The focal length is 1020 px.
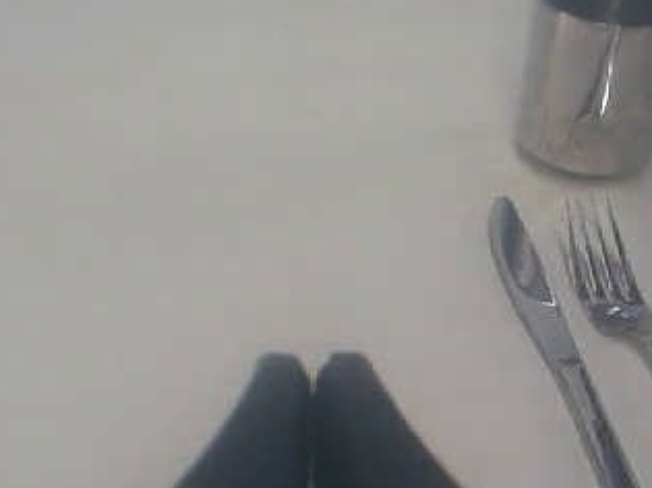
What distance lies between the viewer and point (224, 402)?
35.9 cm

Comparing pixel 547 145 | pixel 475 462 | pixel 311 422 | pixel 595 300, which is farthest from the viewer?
pixel 547 145

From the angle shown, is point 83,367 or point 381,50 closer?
point 83,367

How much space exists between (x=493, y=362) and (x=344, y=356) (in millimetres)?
55

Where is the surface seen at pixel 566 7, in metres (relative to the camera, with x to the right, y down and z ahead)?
(0.113, -0.111, 0.474)

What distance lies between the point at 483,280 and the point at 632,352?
0.065 metres

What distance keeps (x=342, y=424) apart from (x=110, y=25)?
0.534 m

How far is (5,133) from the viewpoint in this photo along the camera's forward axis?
1.638 ft

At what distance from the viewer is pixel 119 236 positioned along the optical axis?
435 mm

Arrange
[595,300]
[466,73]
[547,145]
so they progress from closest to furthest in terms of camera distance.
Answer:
[595,300] < [547,145] < [466,73]

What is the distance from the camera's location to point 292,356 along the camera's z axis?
0.373 metres

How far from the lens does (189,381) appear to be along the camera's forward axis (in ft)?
1.213

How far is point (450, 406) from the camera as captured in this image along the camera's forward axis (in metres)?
0.362

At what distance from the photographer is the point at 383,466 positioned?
0.091m

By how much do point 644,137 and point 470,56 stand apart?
13.9 cm

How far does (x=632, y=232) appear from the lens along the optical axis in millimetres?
443

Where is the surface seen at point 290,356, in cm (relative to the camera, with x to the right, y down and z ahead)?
(-1.3, 4.1, 37.3)

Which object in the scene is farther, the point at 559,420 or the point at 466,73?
the point at 466,73

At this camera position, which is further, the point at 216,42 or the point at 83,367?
the point at 216,42

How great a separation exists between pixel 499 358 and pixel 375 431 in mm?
288

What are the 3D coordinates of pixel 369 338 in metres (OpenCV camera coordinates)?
(0.016, 0.035, 0.389)

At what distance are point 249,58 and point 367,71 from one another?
0.220ft

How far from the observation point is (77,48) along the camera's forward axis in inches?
22.51
